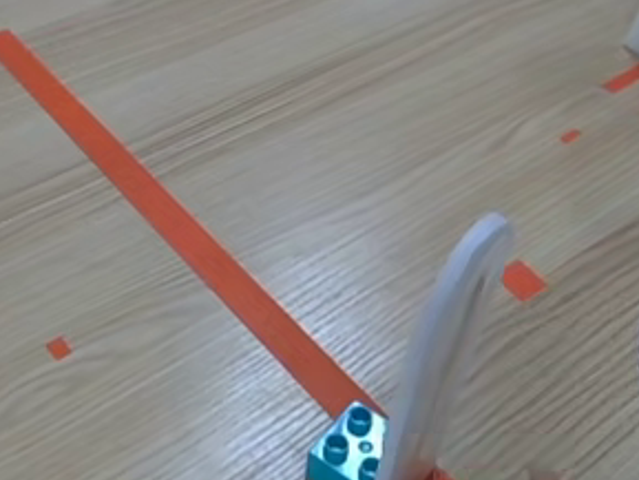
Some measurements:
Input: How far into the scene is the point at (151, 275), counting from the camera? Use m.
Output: 0.40 metres
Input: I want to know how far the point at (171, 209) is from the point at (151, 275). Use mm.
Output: 44 millimetres
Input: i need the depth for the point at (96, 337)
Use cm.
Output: 38 centimetres
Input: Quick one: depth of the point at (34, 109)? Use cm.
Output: 47 centimetres
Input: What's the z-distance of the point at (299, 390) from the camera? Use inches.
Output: 15 inches
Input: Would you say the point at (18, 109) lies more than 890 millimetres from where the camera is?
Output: no
